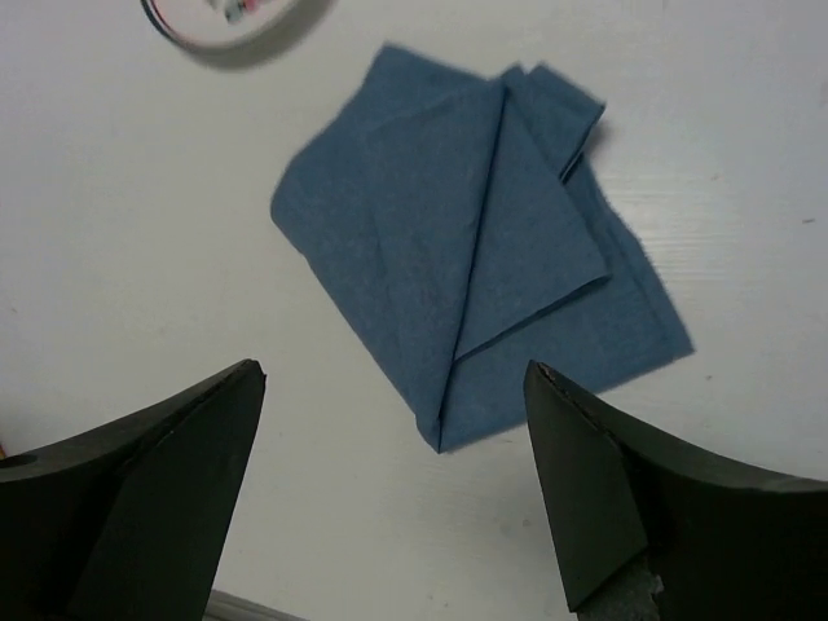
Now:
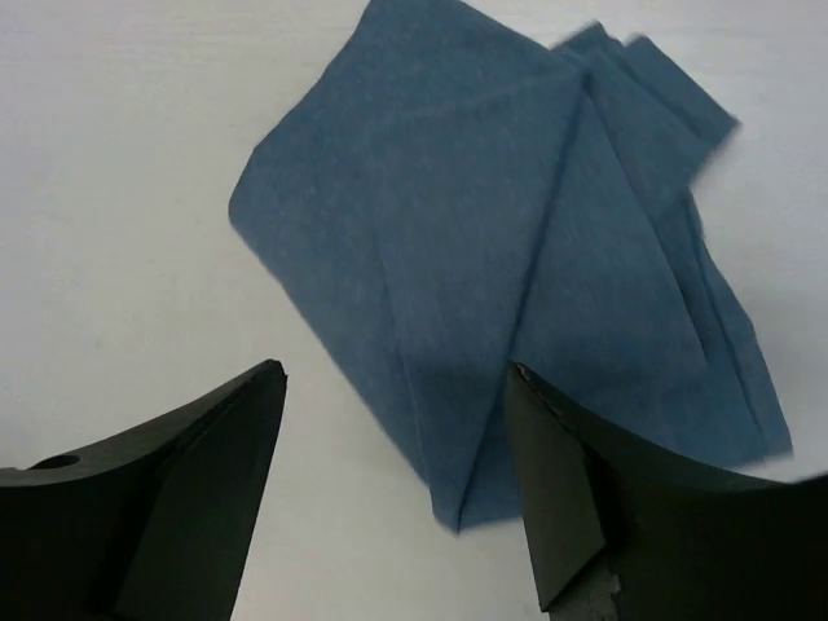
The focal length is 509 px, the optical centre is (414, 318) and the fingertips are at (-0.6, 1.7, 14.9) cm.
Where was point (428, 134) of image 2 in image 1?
[403, 129]
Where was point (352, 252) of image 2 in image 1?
[355, 220]
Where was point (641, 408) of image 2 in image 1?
[572, 319]
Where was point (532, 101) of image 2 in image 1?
[468, 100]
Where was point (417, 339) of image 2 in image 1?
[400, 277]
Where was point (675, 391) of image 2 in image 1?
[593, 300]
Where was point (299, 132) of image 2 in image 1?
[321, 147]
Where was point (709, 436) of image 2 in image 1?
[625, 334]
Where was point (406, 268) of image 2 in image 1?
[391, 222]
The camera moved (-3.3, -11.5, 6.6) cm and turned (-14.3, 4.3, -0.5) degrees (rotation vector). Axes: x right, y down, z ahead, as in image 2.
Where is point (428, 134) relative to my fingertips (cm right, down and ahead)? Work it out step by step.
Same point in image 1: (403, 129)
Lens distortion: small
Without the rotation = (403, 129) rotated by (14.3, -4.3, 0.5) degrees = (363, -36)
Parallax in y = -36 - 134 = -170 px
Pixels from centre = -36 - 318 = -354 px
Depth = (focal length · move down - pixels from centre · move ahead) / parallax = (509 · (-11.5) - (-354) · 6.6) / (-170) = (-5853.5 - (-2336.4)) / (-170) = -3517.1 / (-170) = 20.7 cm
Right of the camera = (x - centre x) · depth / focal length = (428 - 414) · 20.7 / 509 = 0.6 cm
Down from the camera = (y - centre y) · depth / focal length = (134 - 318) · 20.7 / 509 = -7.5 cm
Offset = (right, down, depth) - fingertips = (0.6, -7.5, 20.7) - (-0.6, 1.7, 14.9) = (1.2, -9.2, 5.8) cm
If I closed now, would that point be between the fingertips? no
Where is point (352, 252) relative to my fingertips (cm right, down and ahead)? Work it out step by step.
Same point in image 1: (355, 220)
Lens distortion: small
Without the rotation = (355, 220) rotated by (14.3, -4.3, 0.5) degrees = (310, 75)
Parallax in y = 75 - 252 = -177 px
Pixels from centre = 75 - 318 = -243 px
Depth = (focal length · move down - pixels from centre · move ahead) / parallax = (509 · (-11.5) - (-243) · 6.6) / (-177) = (-5853.5 - (-1603.8)) / (-177) = -4249.7 / (-177) = 24.0 cm
Right of the camera = (x - centre x) · depth / focal length = (352 - 414) · 24.0 / 509 = -2.9 cm
Down from the camera = (y - centre y) · depth / focal length = (252 - 318) · 24.0 / 509 = -3.1 cm
Offset = (right, down, depth) - fingertips = (-2.9, -3.1, 24.0) - (-0.6, 1.7, 14.9) = (-2.3, -4.8, 9.1) cm
If I closed now, would that point be between the fingertips? no
